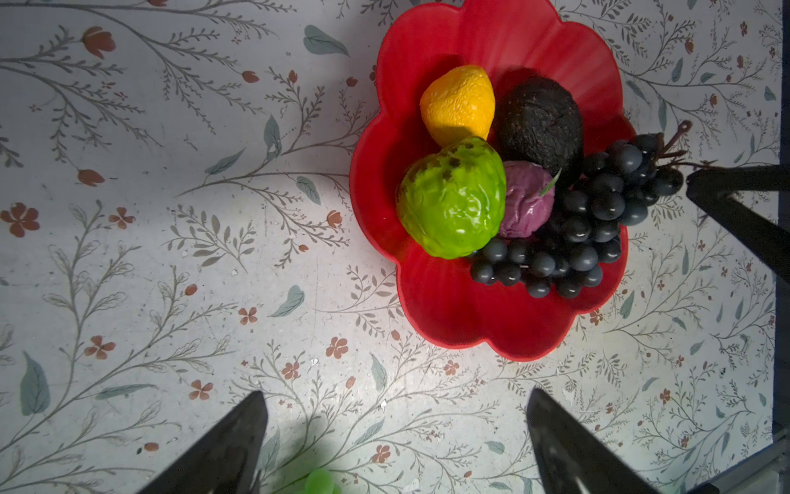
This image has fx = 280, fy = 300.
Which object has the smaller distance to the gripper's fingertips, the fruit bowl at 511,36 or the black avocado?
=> black avocado
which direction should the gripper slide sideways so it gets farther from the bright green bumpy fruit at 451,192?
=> left
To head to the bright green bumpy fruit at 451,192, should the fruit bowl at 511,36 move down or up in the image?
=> down
